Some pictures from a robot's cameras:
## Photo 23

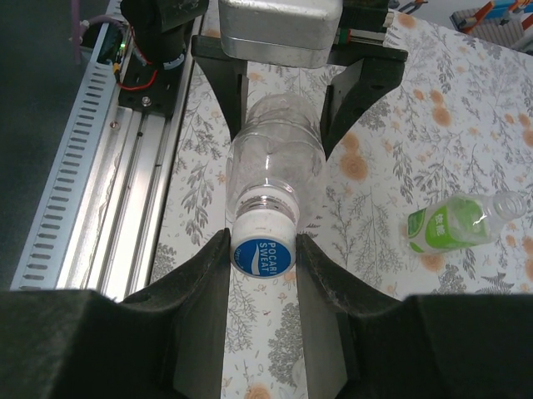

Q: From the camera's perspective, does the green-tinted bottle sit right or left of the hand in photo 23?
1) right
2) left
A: 1
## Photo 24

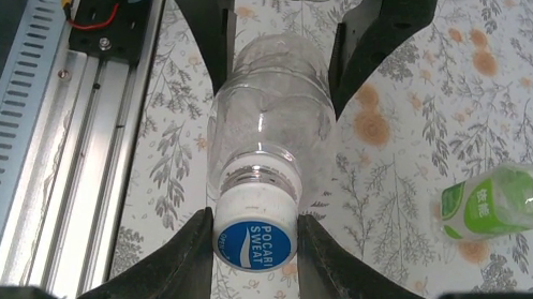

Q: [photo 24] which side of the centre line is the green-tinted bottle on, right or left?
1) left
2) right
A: 2
